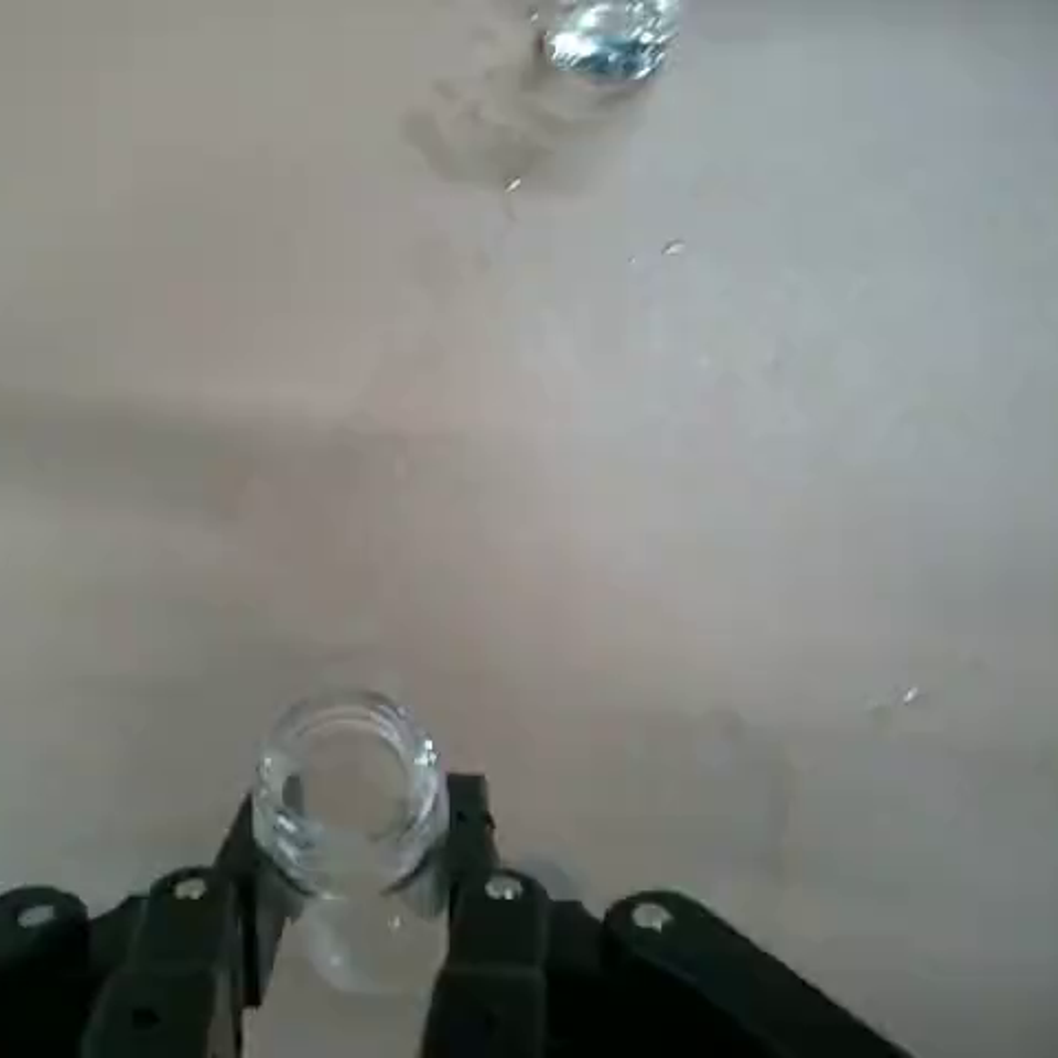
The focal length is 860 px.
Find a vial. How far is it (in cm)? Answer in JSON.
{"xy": [349, 787], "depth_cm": 13.2}
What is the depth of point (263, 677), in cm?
26.6
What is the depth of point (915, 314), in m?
0.315
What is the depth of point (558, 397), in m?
0.306
